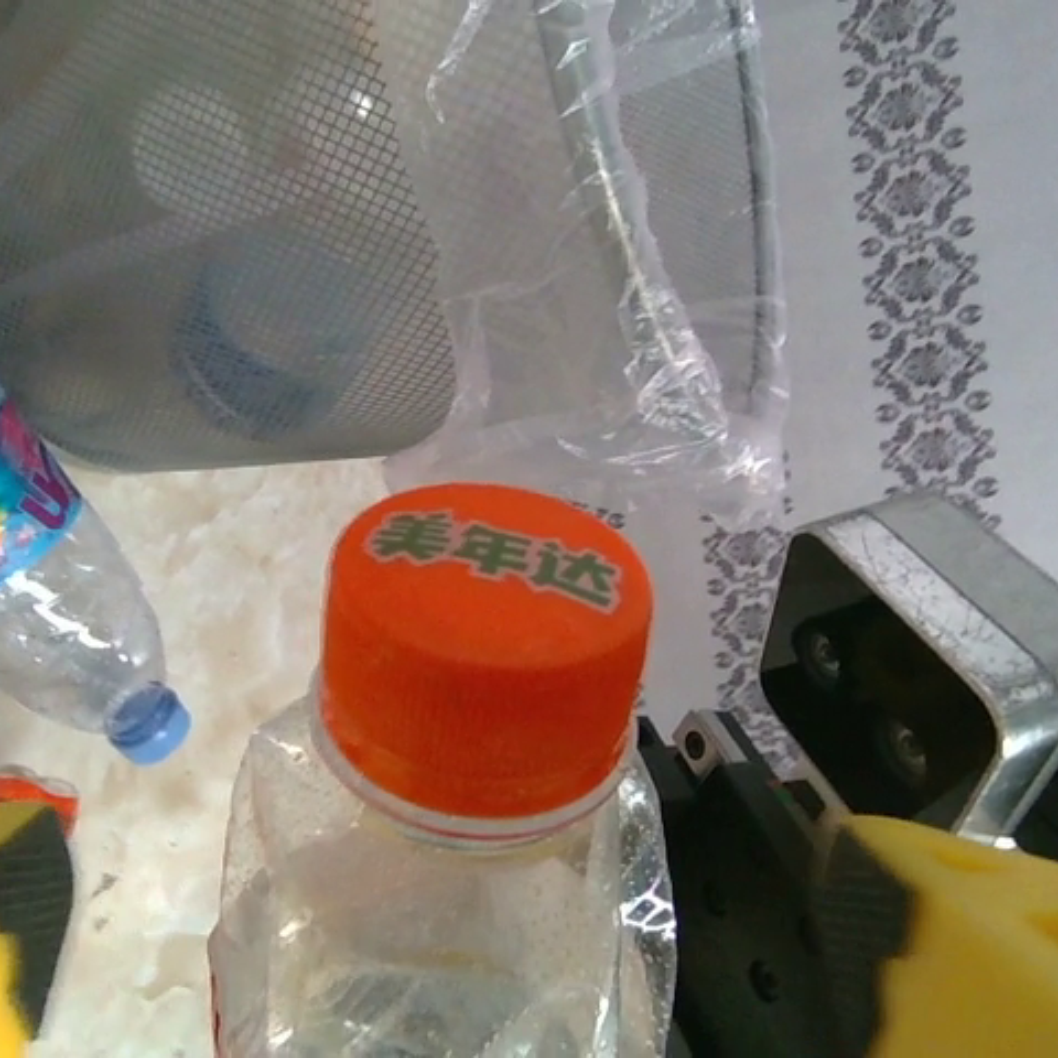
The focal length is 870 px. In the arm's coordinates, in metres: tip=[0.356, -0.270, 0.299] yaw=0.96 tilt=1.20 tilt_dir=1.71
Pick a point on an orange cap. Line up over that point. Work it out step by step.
Orange cap: at (488, 611)
Going straight down, the gripper lands at: (444, 852)
Gap right in the picture ≈ -0.024 m, ignoring height (the point only appears right of the landing spot because of the viewpoint)
Gap up in the picture ≈ 0.022 m
Picture right, in the arm's axes = (cos(yaw), sin(yaw)) = (cos(0.96), sin(0.96)) = (0.574, 0.819)
Picture up, in the arm's axes = (-sin(yaw), cos(yaw)) = (-0.819, 0.574)
Move = gap right · picture right + gap up · picture up = -0.024 · (0.574, 0.819) + 0.022 · (-0.819, 0.574) = (-0.032, -0.007) m
Goal = tip + move = (0.356, -0.270) + (-0.032, -0.007) = (0.324, -0.277) m
Distance to move = √((-0.032)² + (-0.007)²) = 0.033 m
Lined up before the move (within 0.02 m)? 0.033 ≥ 0.02, so no
